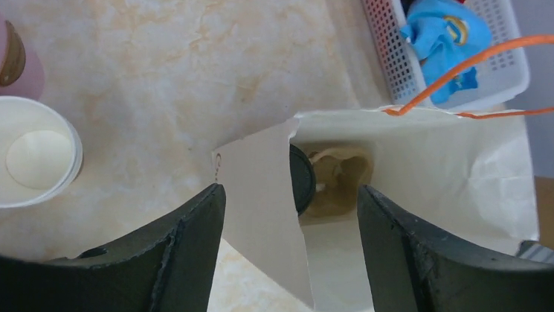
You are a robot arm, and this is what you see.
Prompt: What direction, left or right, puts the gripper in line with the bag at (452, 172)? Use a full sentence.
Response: To reach the bag at (452, 172), the hand has to go right.

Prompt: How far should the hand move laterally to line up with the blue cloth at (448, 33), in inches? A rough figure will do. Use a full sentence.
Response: To be in line with the blue cloth at (448, 33), the fingertips should slide 8 inches right.

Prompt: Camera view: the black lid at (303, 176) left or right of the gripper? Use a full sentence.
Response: For alignment with the black lid at (303, 176), the direction of travel is right.

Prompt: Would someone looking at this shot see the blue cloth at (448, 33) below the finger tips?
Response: No.

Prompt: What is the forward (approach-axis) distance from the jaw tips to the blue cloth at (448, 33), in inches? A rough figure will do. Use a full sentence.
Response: Along the tool axis, the blue cloth at (448, 33) sits beyond the tool tip by 13 inches.

